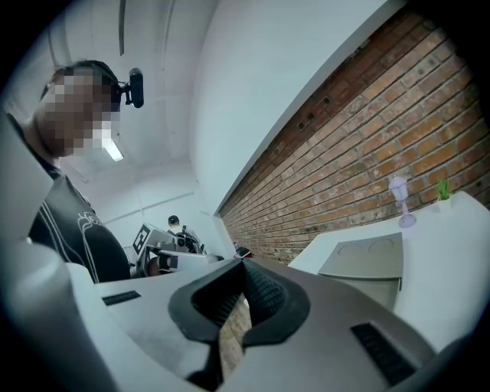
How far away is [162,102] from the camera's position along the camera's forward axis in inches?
48.36

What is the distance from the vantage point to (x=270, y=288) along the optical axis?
6.8 cm

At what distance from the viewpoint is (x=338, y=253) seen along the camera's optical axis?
308 millimetres

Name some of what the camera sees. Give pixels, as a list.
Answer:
- box (368, 261)

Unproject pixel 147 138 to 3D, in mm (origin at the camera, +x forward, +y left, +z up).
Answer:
(1610, 1818, 1104)

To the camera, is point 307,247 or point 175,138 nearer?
point 307,247

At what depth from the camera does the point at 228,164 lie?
110.3cm

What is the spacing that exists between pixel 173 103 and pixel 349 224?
8.131 feet

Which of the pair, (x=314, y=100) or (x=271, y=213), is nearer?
(x=314, y=100)

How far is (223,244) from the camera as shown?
220.4 centimetres

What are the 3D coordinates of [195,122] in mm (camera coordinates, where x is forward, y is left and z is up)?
(1538, 784, 1173)

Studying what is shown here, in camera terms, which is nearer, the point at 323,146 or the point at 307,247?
the point at 323,146

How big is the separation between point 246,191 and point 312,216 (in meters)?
0.740

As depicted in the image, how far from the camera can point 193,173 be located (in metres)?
2.514

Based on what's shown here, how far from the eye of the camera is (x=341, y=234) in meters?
0.488

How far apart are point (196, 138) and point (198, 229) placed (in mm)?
1664

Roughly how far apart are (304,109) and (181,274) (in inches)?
30.48

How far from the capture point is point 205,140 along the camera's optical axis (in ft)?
4.567
